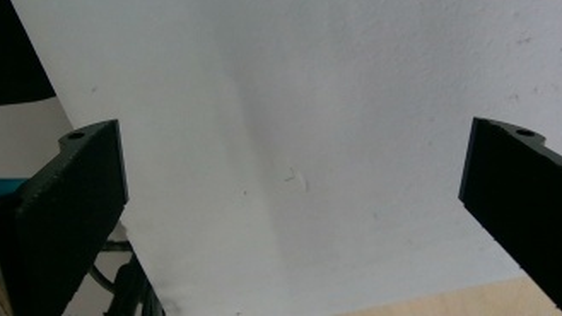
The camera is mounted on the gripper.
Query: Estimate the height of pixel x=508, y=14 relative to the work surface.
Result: 0 millimeters
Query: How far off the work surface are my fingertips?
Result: 74 millimeters
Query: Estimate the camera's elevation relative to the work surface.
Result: 177 millimeters
